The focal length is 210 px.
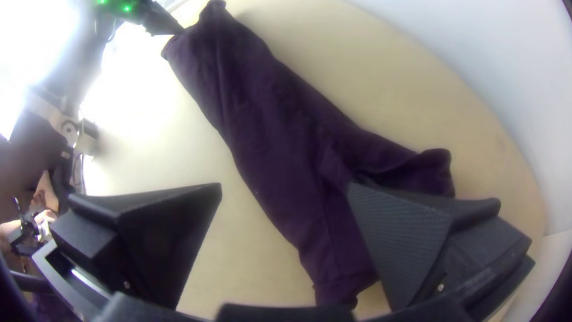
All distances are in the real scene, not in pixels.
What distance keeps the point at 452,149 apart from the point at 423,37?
11.40 inches

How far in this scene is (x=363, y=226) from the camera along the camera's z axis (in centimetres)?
8.1

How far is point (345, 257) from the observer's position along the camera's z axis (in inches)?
5.72

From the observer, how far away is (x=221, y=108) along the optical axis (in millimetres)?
277

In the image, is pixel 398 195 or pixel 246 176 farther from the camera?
pixel 246 176

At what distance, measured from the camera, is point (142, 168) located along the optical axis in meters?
0.295

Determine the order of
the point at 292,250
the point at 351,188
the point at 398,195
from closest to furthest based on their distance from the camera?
the point at 398,195 < the point at 351,188 < the point at 292,250

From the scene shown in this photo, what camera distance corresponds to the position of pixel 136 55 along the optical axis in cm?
43.9

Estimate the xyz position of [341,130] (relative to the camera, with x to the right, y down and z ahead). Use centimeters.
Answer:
(6.7, -0.8, 24.2)

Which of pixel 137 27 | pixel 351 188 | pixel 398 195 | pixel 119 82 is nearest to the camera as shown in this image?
pixel 398 195

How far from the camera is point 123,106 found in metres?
0.365

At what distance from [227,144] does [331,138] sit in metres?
0.136

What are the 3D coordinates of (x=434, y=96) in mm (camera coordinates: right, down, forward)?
(244, -67, 269)

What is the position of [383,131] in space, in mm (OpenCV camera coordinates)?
(134, -7, 262)

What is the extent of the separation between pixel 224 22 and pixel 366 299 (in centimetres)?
52.2

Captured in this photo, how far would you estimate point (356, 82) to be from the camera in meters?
0.297

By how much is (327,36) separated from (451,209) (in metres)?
0.368

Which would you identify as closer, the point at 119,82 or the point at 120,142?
the point at 120,142

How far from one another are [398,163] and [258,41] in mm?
295

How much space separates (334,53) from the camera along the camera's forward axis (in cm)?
32.4

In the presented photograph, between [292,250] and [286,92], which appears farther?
[286,92]

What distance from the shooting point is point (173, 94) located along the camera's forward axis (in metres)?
0.344

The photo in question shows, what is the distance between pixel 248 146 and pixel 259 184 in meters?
0.049
